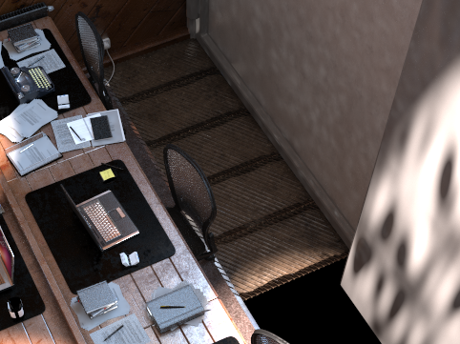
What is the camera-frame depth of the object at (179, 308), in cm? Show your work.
Edge pixels: (150, 318), (202, 294)
Real size across the line of sight ≈ 33.2 cm
Size in pixels = √((202 - 150)² + (318 - 294)²) = 57 px
Focal length ≈ 850 px
Distance = focal length · real size / size in pixels = 850 · 33.2 / 57 = 495.1 cm
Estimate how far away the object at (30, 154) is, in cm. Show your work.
Edge pixels: (12, 164), (53, 143)
Real size across the line of sight ≈ 29.8 cm
Size in pixels = √((53 - 12)² + (164 - 143)²) = 46 px
Distance = focal length · real size / size in pixels = 850 · 29.8 / 46 = 550.7 cm
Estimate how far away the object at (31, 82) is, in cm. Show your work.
Edge pixels: (1, 68), (53, 91)
Real size across the line of sight ≈ 39.4 cm
Size in pixels = √((53 - 1)² + (91 - 68)²) = 57 px
Distance = focal length · real size / size in pixels = 850 · 39.4 / 57 = 587.5 cm
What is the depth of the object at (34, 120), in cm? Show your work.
Edge pixels: (14, 128), (48, 106)
Real size across the line of sight ≈ 27.4 cm
Size in pixels = √((48 - 14)² + (128 - 106)²) = 40 px
Distance = focal length · real size / size in pixels = 850 · 27.4 / 40 = 582.2 cm
